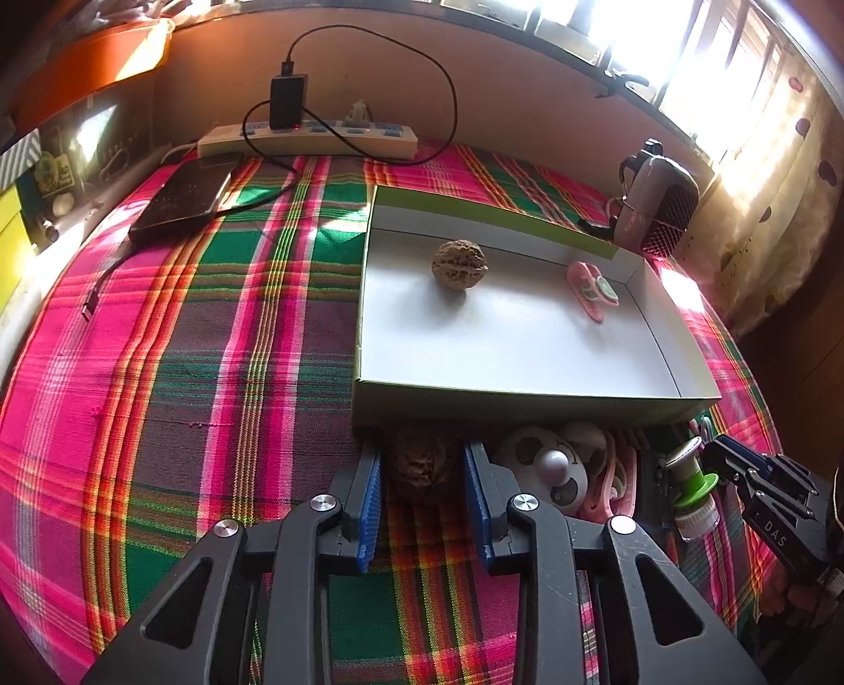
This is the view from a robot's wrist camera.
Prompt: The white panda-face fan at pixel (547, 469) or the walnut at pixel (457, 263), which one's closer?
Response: white panda-face fan

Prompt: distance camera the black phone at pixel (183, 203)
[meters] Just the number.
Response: 0.180

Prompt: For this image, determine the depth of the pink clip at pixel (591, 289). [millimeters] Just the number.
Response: 214

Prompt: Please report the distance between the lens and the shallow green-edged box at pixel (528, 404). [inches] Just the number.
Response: 4.8

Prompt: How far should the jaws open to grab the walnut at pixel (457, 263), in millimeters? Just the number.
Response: 31

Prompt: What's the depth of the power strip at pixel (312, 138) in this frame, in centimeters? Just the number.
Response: 27.5

